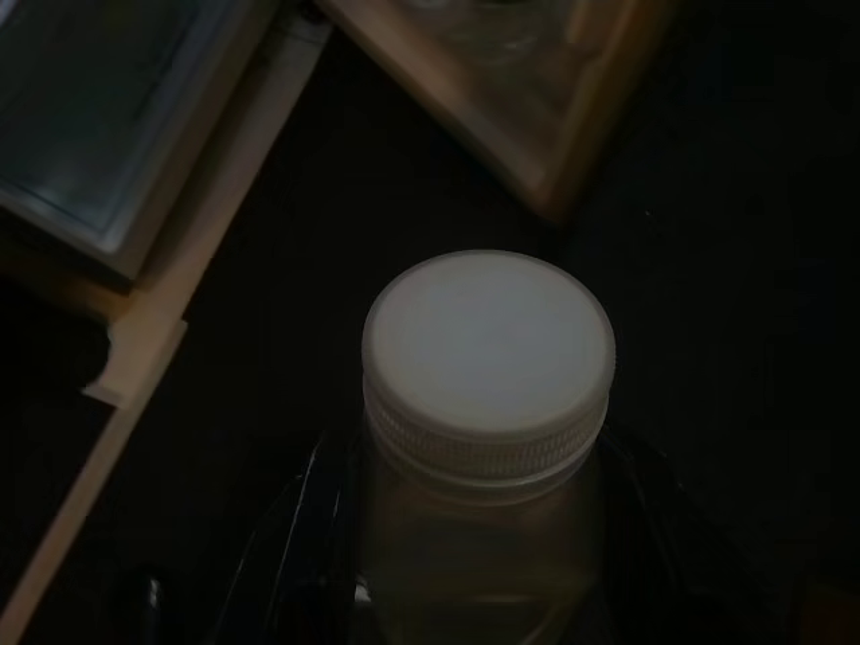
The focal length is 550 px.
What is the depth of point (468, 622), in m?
0.083
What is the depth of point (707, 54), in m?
0.414
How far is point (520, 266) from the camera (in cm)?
8.9
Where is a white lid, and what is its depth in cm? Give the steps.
Position in the image: (488, 352)
Edge pixels: (364, 368), (613, 368)
Size in the image = 613 - 364 = 249 px
Actual size ≈ 3.4 cm
Distance = focal length * actual size / size in the image = 550 * 3.4 / 249 = 7.5 cm
